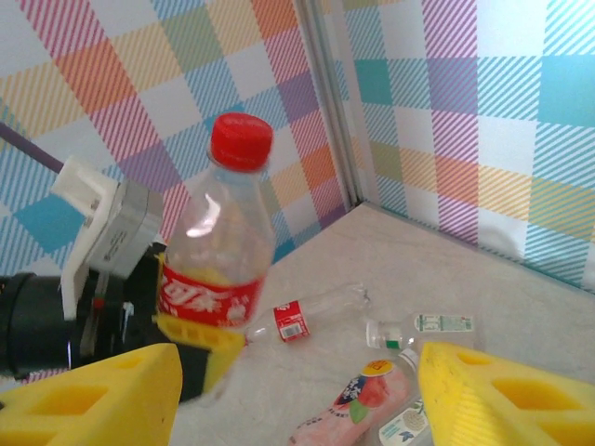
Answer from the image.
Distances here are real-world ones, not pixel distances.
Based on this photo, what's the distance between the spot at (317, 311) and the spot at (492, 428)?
about 22.2 inches
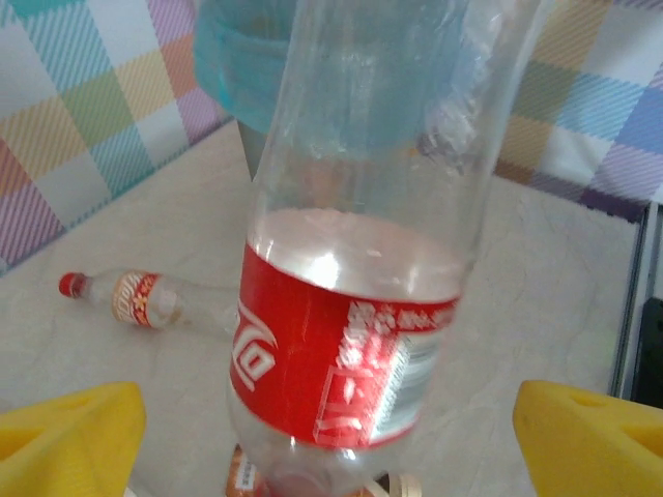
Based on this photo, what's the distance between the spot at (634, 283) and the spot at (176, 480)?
about 23.4 inches
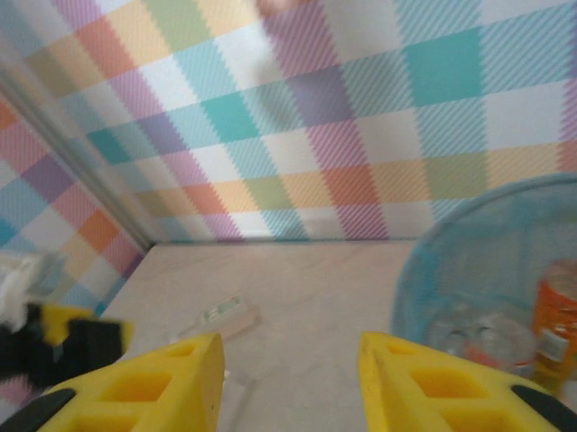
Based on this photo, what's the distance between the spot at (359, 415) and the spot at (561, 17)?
about 20.9 inches
